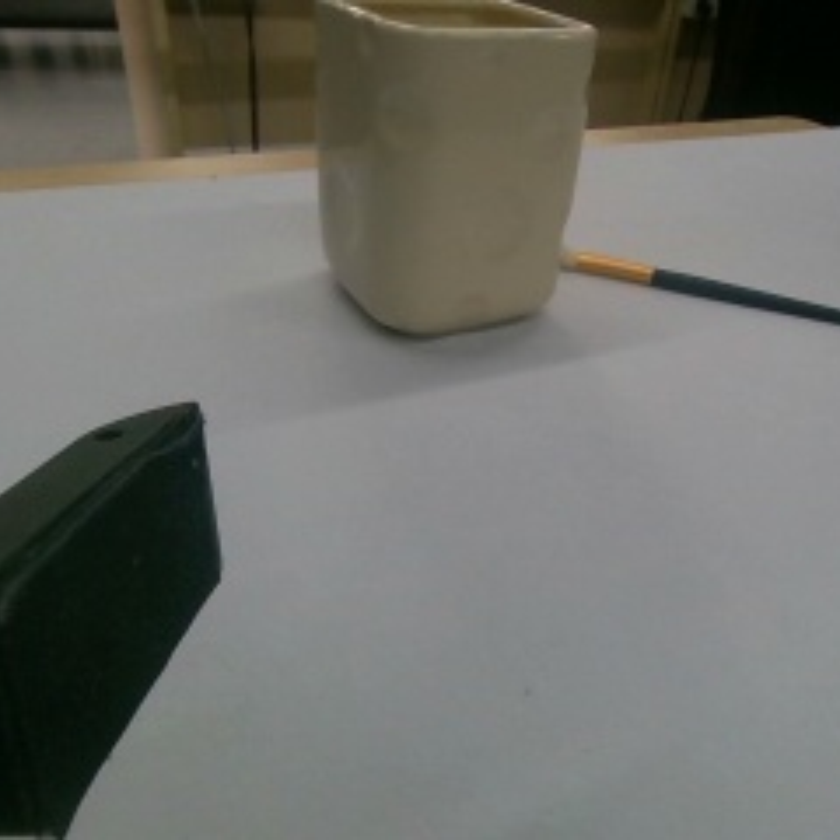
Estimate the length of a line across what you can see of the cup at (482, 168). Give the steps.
Physical size ≈ 9.5 cm
Edge pixels: (320, 168), (575, 168)
Apparent size = 575 - 320 = 255 px
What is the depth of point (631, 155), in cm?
52.7
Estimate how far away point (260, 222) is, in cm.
36.8
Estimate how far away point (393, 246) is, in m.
0.264
